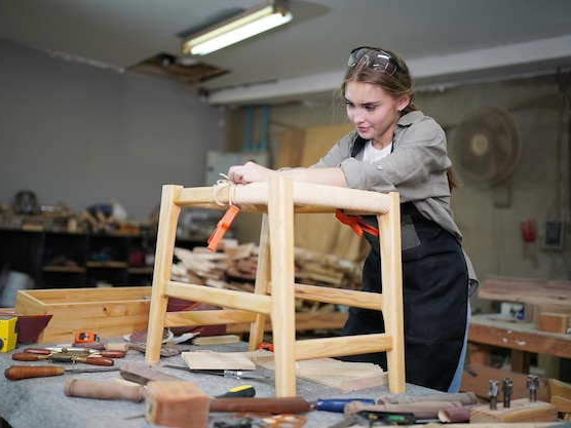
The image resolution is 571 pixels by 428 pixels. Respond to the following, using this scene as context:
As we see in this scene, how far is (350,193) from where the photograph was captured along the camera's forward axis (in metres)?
1.48

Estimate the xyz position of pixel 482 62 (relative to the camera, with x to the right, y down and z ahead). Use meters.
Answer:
(2.04, -1.58, 6.05)

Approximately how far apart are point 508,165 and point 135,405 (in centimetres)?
559

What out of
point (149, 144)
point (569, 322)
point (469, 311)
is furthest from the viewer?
point (149, 144)

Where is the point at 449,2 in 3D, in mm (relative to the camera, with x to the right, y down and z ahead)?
(1382, -1786, 4925)

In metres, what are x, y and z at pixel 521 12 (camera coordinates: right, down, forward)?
(2.04, -1.74, 5.06)

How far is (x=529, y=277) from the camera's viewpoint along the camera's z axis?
6096 mm

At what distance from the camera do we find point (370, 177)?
1.58 meters

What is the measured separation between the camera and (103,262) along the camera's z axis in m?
6.99

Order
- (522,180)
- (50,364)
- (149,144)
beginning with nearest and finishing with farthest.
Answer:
(50,364), (522,180), (149,144)

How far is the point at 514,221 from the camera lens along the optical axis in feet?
20.5

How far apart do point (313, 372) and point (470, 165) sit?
5223mm

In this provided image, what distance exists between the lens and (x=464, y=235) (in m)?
6.62

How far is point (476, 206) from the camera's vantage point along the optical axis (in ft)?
21.4

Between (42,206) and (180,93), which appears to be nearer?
(42,206)

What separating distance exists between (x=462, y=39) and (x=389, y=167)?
4759 millimetres

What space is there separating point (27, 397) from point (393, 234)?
1.02 meters

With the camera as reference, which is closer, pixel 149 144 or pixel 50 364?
pixel 50 364

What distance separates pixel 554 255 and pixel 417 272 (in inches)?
184

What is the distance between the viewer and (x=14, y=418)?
138 centimetres

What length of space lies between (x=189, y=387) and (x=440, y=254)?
3.32ft

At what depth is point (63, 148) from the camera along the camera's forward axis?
750 centimetres

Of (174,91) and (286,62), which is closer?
(286,62)
